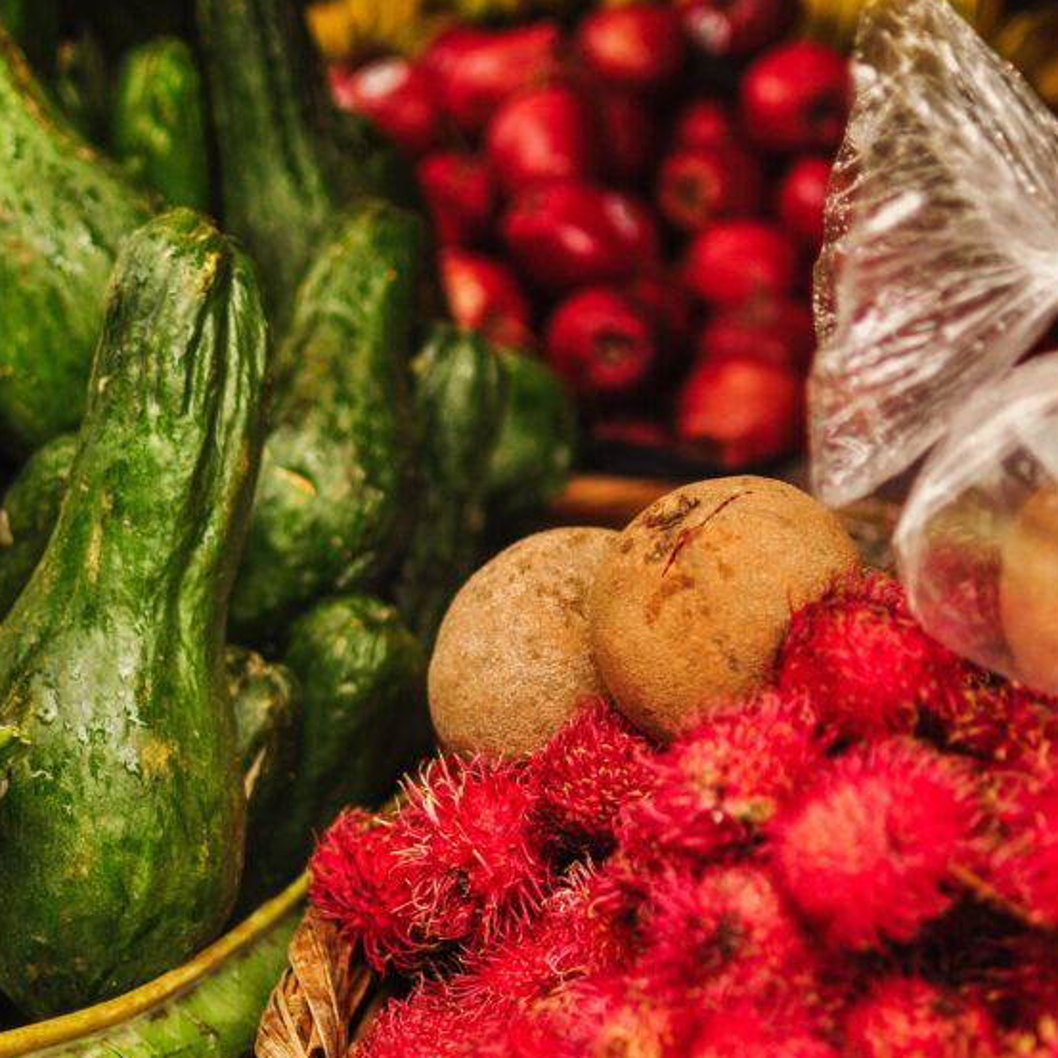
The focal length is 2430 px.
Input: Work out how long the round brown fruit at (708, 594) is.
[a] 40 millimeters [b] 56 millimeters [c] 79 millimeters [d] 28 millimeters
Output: [c] 79 millimeters
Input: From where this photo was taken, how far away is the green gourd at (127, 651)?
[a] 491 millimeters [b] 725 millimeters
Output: [b] 725 millimeters
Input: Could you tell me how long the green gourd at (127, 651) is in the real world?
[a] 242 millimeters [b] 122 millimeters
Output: [a] 242 millimeters
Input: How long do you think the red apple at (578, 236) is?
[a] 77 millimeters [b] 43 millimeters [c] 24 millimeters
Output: [a] 77 millimeters
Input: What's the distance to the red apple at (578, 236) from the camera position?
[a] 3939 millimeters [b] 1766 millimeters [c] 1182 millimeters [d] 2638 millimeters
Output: [c] 1182 millimeters
